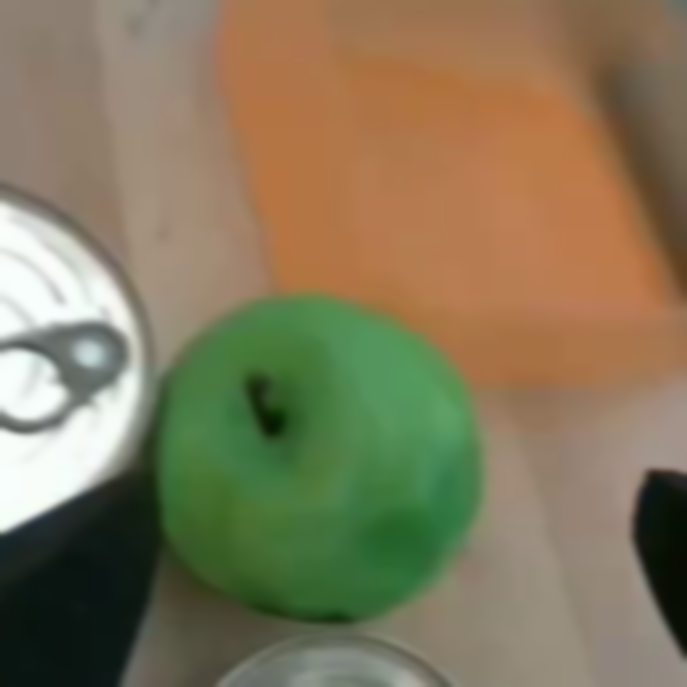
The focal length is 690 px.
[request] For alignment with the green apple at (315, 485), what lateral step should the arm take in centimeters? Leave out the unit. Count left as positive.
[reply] 1.3
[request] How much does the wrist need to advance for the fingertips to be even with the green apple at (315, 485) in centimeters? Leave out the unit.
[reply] 2.3
